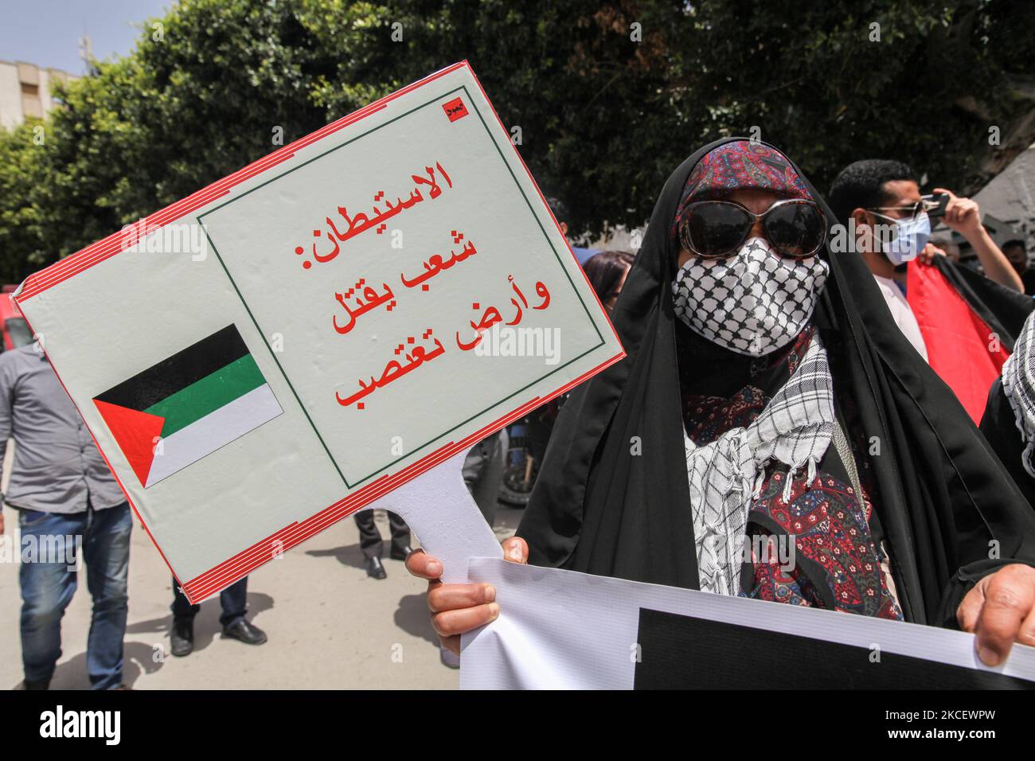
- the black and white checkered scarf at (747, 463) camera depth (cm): 75
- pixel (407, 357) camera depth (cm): 65
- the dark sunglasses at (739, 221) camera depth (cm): 78
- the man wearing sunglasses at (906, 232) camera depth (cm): 137
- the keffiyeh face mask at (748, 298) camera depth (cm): 77
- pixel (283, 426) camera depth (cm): 63
